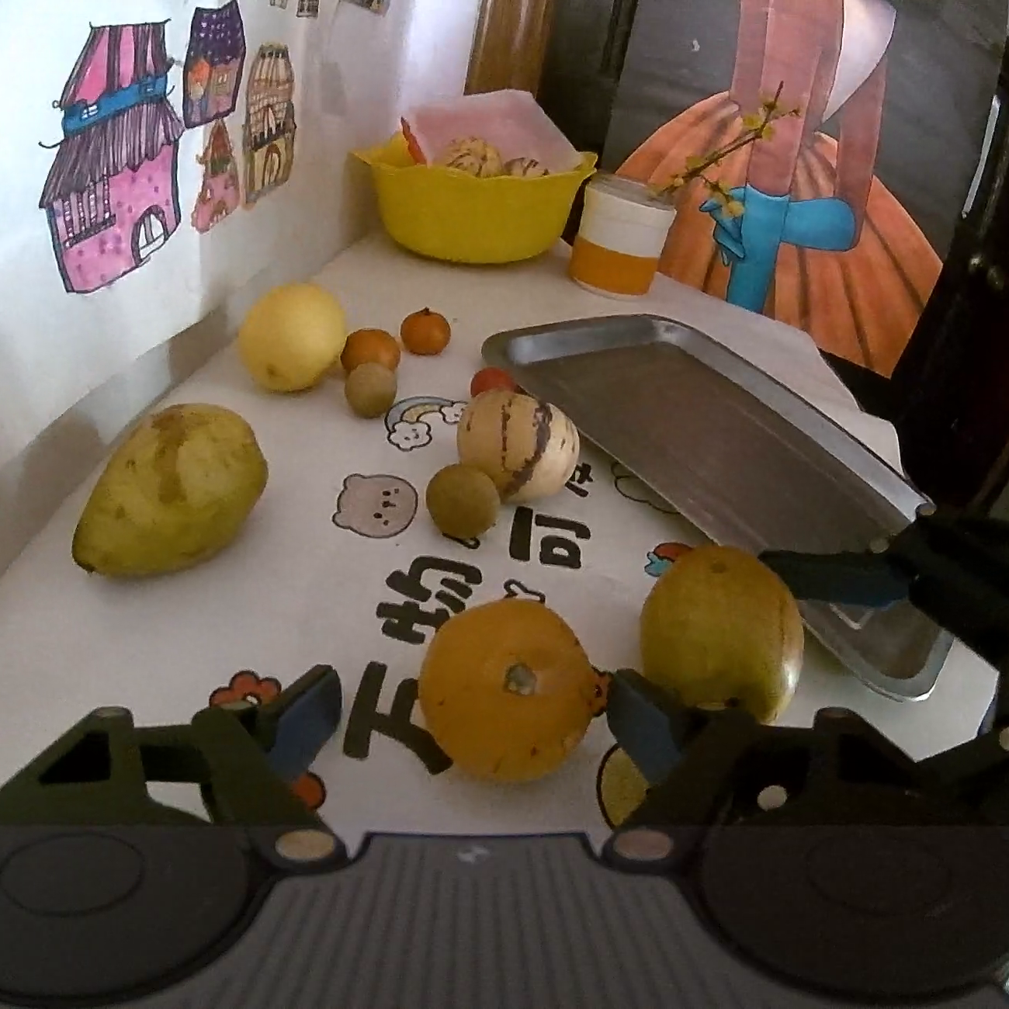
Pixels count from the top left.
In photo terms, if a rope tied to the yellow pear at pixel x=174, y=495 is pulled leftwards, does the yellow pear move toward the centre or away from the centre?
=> Away from the centre
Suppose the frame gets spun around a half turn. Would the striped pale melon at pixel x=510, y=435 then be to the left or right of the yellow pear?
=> Left
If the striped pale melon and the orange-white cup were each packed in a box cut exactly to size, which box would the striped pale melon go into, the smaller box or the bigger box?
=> The smaller box
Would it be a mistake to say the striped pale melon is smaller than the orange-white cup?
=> No
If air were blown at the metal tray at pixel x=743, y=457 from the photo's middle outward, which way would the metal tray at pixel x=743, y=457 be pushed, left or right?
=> Right
